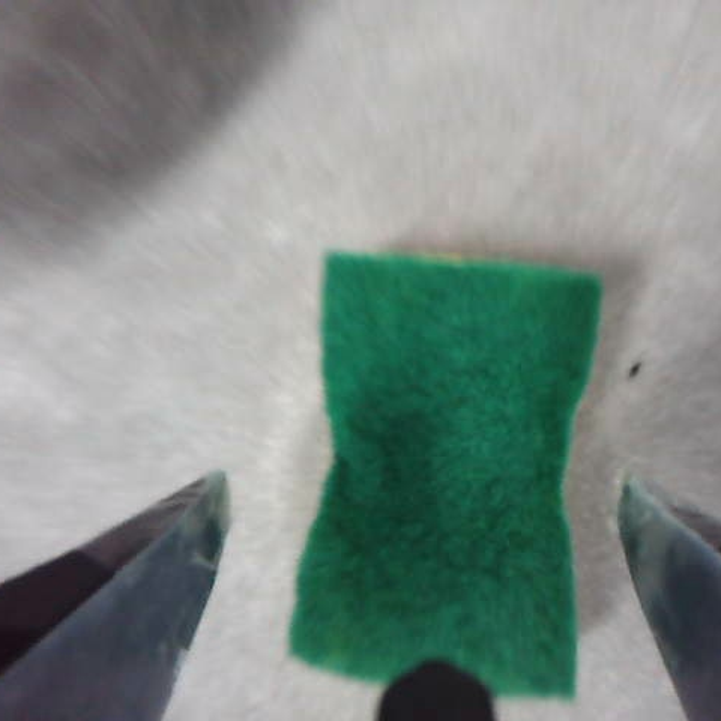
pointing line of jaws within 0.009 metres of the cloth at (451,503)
No.
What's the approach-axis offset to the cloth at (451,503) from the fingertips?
0.022 metres.
